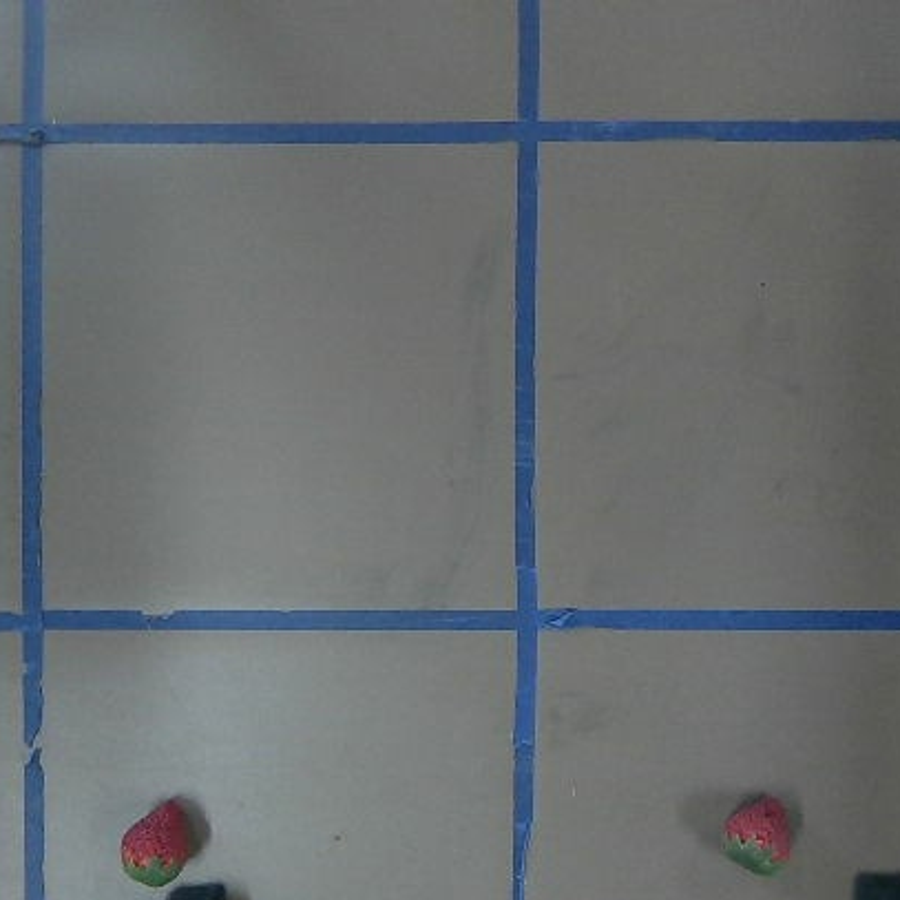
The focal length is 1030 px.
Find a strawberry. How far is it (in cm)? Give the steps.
Pixel: (155, 845)
Opposite edges: (130, 875), (186, 819)
Apparent size = √((186 − 130)² + (875 − 819)²) = 79 px
True size ≈ 3.6 cm
Depth = focal length × true size ÷ apparent size = 1030 × 3.6 ÷ 79 = 46.9 cm
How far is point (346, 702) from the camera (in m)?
0.50
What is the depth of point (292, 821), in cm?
50.5
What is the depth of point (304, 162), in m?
0.50
